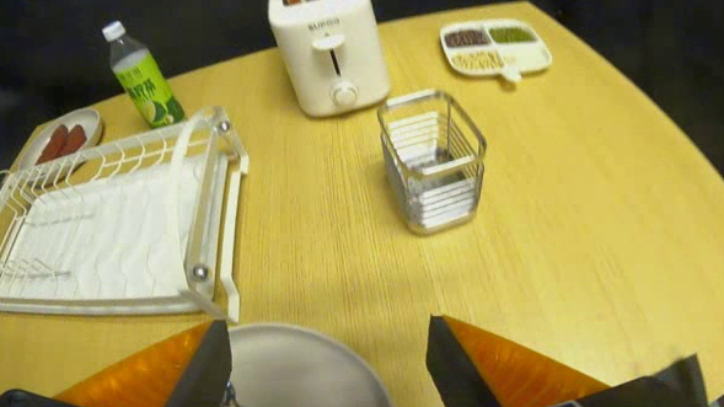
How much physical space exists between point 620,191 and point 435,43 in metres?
0.40

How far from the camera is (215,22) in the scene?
2.174ft

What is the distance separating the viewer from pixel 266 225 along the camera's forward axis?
1.321ft

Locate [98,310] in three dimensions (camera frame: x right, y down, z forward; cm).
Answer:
(-26.8, 13.5, 34.0)

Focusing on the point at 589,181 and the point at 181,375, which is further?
the point at 589,181

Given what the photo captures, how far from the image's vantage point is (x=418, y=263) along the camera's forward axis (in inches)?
13.63

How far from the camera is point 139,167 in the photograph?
49.5 cm

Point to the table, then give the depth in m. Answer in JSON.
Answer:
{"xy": [591, 230], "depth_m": 0.330}

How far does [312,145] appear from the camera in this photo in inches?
18.59

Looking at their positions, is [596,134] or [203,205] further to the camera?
[596,134]

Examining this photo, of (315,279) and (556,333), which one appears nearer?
(556,333)

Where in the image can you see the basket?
(433, 161)

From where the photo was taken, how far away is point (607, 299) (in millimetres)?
284

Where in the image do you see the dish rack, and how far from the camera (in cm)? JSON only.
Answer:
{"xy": [105, 221], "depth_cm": 44.0}

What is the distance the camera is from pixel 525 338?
0.926ft

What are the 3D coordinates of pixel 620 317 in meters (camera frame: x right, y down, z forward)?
(0.214, 0.112, 0.271)

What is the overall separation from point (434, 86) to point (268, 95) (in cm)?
24.4

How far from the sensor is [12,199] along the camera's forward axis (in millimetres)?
496

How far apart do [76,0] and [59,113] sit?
0.33 meters

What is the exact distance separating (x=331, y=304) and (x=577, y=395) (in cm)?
26.6
